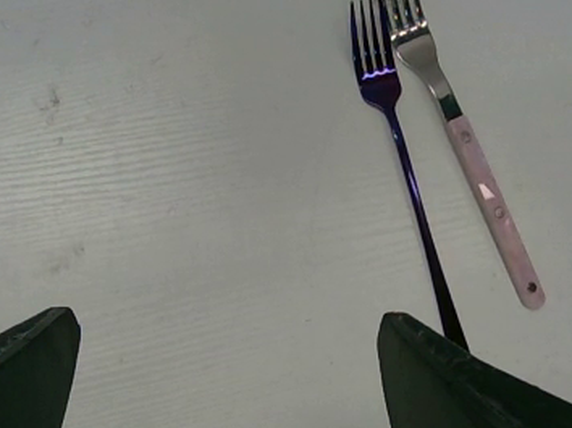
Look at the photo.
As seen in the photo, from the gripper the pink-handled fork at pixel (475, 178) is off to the right.
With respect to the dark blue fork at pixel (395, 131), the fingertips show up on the left side of the frame.
